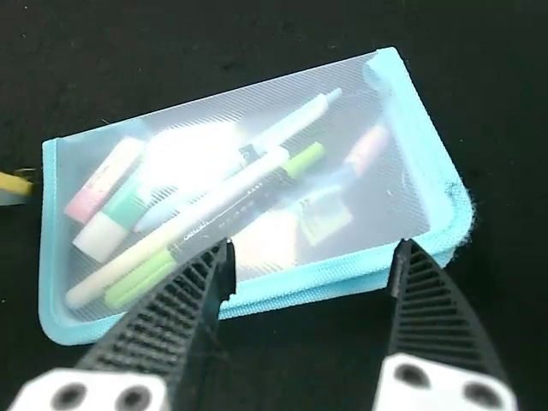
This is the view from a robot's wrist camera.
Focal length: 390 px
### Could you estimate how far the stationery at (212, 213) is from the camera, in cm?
22.8 centimeters

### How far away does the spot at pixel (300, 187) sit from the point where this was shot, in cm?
22.9 centimeters

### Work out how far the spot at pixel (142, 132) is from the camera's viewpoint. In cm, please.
25.9 centimeters

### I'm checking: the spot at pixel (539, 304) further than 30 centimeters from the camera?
nope

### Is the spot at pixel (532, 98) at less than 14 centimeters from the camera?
nope

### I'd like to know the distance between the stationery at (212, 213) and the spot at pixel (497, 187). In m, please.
0.160 meters

